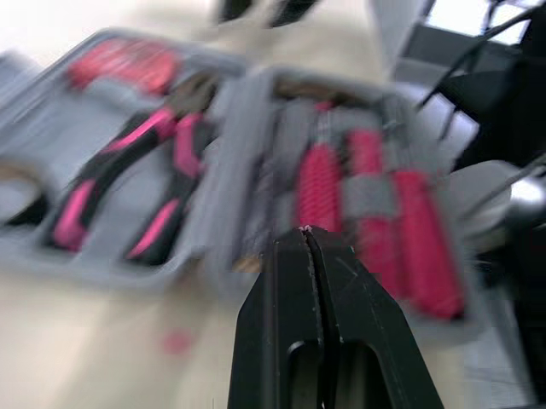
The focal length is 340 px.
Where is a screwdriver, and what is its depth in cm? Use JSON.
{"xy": [319, 169], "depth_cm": 17.8}
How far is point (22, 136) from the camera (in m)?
0.158
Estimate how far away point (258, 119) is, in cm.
20.3
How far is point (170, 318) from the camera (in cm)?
12.7
